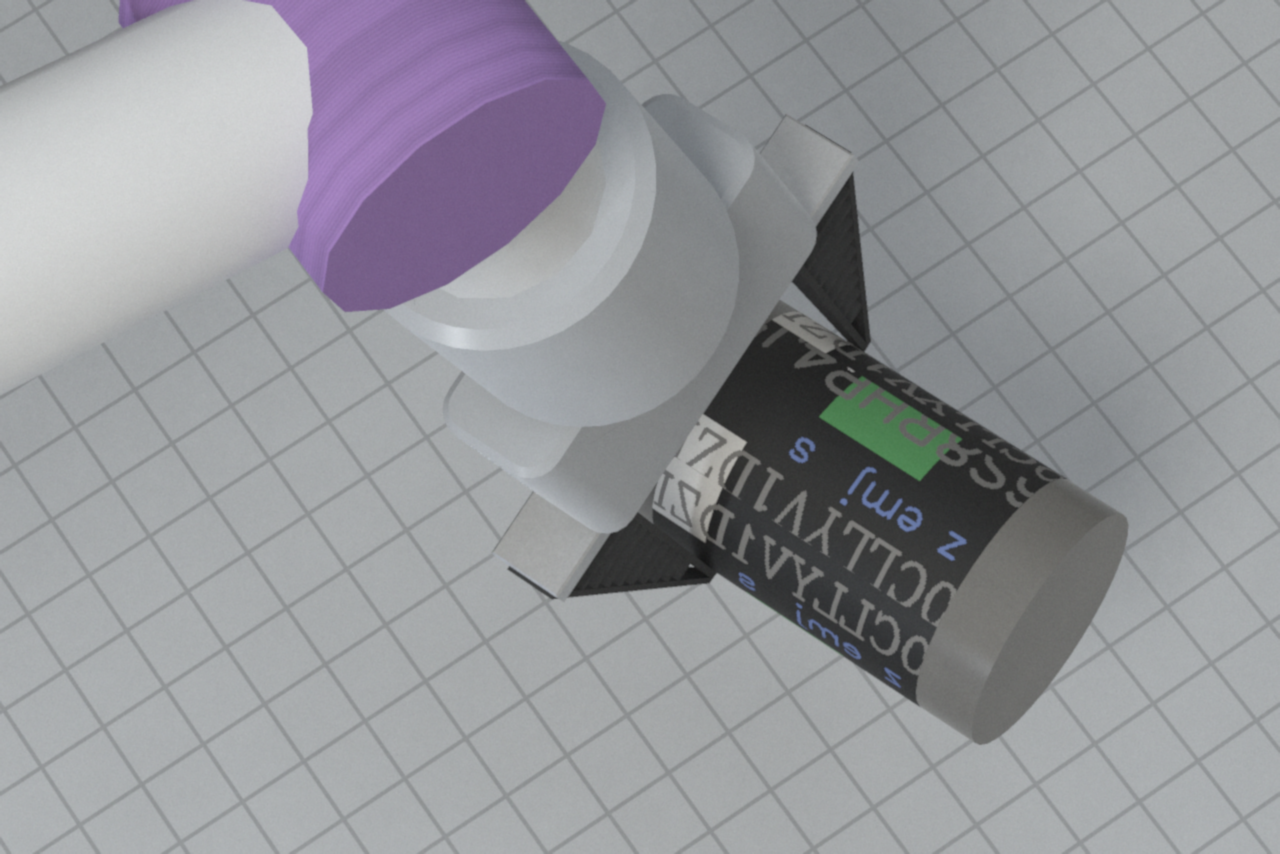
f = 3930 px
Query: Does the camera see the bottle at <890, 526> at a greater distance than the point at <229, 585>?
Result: No
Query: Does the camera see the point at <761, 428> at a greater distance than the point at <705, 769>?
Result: No
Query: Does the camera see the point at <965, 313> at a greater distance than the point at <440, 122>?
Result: Yes
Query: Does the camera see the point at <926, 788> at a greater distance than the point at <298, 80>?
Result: Yes
